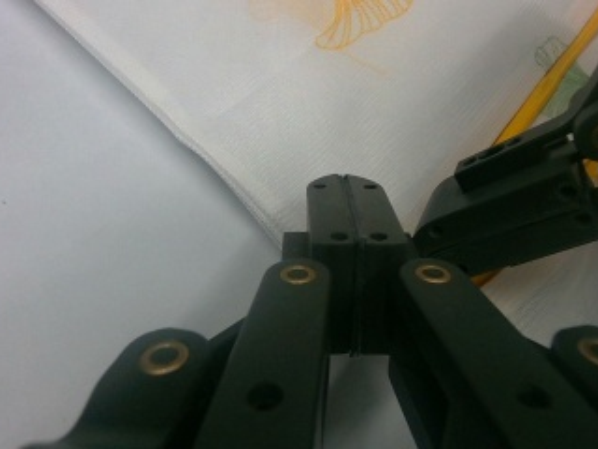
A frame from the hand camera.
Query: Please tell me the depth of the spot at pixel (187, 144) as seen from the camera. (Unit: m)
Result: 0.121 m
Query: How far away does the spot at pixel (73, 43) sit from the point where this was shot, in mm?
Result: 134 mm
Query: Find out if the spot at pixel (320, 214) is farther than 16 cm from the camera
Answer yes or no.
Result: no
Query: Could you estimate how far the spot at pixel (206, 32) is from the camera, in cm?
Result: 14.2 cm
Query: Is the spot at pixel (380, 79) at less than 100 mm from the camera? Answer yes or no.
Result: no
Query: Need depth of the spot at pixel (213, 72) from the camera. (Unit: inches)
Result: 5.3 in
